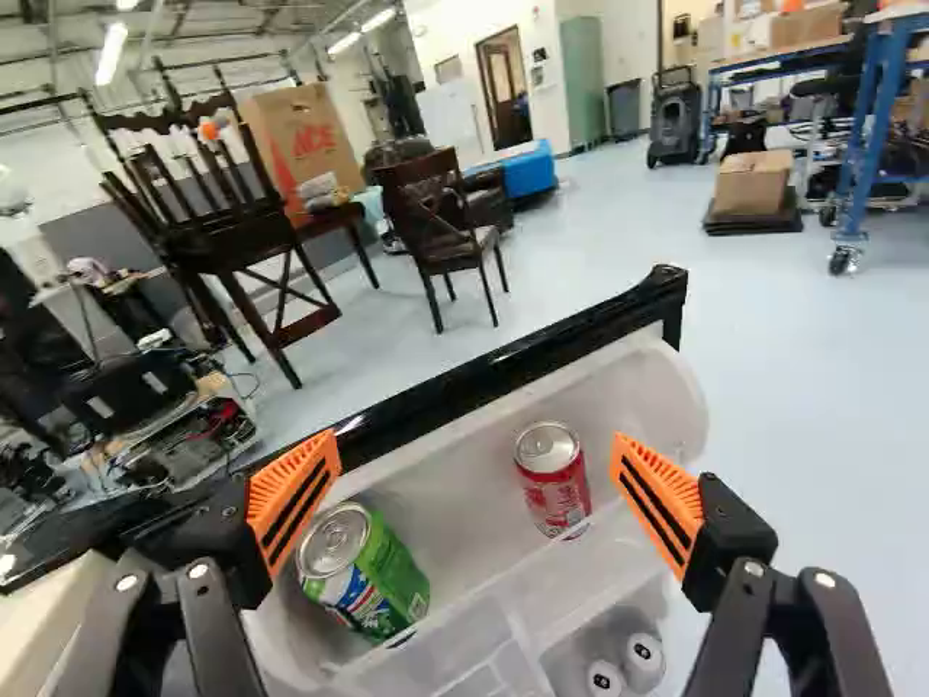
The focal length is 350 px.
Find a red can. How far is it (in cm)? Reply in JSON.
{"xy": [556, 487], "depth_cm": 26.9}
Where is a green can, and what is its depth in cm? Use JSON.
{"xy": [381, 581], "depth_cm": 23.8}
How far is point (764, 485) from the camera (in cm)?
93.3
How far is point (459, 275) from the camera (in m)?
2.77
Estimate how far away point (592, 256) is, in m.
2.44
